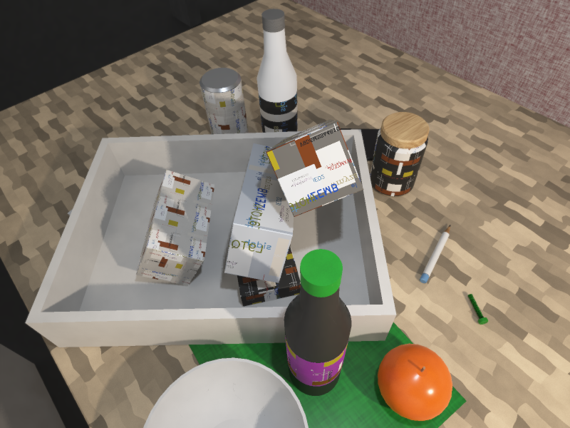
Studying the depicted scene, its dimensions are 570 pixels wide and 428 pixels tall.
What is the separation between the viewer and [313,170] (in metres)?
0.382

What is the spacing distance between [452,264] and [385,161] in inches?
6.64

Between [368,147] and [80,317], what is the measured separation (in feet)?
1.630

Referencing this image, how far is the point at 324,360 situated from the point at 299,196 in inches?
6.04

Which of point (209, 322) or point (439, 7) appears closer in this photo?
point (209, 322)

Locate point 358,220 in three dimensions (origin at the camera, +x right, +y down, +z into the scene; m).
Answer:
(0.107, 0.010, 0.579)

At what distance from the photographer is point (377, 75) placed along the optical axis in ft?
2.701

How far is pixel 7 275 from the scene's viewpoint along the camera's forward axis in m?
1.511

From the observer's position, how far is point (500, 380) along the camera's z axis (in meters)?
0.446

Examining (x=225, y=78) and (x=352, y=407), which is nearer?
(x=352, y=407)

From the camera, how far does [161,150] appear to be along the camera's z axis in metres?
0.618

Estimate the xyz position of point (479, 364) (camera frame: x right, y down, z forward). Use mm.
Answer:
(226, 175, 458)

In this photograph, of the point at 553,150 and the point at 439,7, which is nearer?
the point at 553,150

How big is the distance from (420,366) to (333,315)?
0.463 ft

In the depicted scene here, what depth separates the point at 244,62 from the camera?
87.2 centimetres

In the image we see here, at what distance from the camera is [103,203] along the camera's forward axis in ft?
1.925

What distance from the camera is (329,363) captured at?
35.7 centimetres
